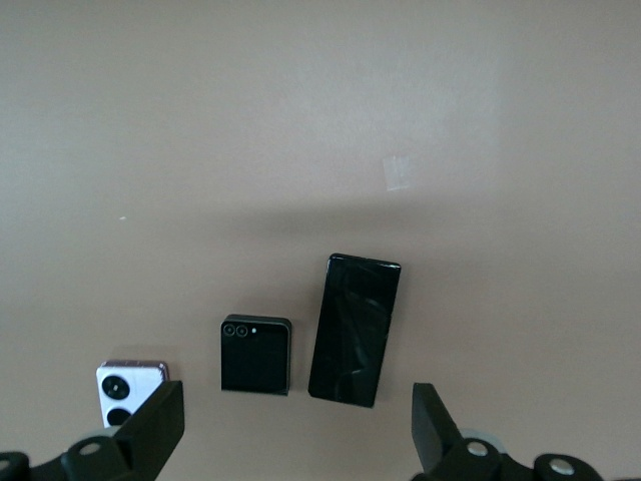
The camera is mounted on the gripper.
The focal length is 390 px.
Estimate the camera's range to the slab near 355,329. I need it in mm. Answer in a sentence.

The slab near 355,329 sits about 391 millimetres away.

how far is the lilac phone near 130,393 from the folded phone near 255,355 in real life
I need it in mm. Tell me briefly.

roughly 151 millimetres

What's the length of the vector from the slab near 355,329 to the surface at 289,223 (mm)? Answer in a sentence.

The distance is about 124 millimetres.

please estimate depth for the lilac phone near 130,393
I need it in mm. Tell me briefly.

422 millimetres.

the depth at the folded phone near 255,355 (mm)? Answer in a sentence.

The folded phone near 255,355 sits about 402 millimetres away.

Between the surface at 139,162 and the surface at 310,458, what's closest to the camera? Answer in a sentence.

The surface at 139,162 is the nearer one.

